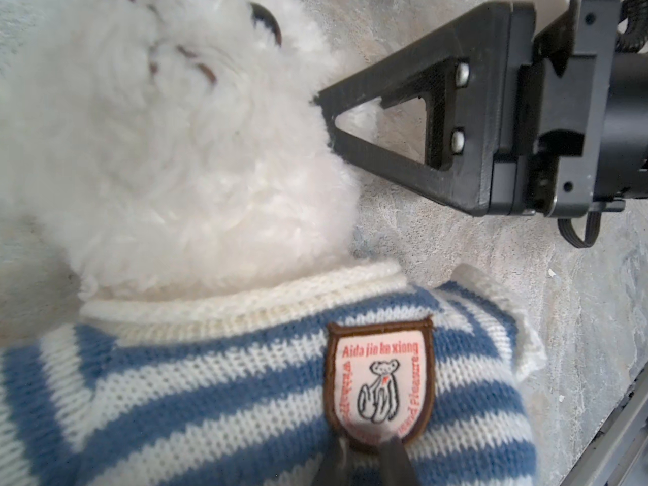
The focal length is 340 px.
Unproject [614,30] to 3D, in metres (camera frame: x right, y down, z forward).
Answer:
(0.089, -0.061, 0.096)

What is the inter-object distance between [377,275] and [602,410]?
0.799 feet

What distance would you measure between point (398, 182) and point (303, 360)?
3.06 inches

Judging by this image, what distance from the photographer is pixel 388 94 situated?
14.4cm

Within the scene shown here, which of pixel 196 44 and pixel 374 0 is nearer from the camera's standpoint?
pixel 196 44

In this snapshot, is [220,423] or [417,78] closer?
[220,423]

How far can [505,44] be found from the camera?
0.387 feet

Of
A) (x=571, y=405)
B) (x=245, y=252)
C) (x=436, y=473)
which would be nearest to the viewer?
(x=436, y=473)

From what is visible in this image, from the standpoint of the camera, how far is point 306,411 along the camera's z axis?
0.285 feet

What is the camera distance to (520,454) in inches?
3.10

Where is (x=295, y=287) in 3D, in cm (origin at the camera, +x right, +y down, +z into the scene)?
(-0.7, 1.2, 9.6)

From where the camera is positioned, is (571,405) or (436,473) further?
(571,405)

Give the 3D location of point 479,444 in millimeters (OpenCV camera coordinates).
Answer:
(39, 47, 79)

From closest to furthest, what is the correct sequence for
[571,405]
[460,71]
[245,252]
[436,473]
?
[436,473] → [245,252] → [460,71] → [571,405]

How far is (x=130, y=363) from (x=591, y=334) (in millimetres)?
295

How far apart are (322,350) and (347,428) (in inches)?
0.76

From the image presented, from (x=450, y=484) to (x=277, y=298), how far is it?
6.2 centimetres

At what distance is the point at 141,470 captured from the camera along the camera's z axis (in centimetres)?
8.2

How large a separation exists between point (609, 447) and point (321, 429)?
0.254 metres

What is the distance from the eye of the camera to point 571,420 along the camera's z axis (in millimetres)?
208

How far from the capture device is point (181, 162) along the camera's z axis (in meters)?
0.096

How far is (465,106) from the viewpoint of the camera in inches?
4.84

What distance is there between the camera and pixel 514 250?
23.3cm
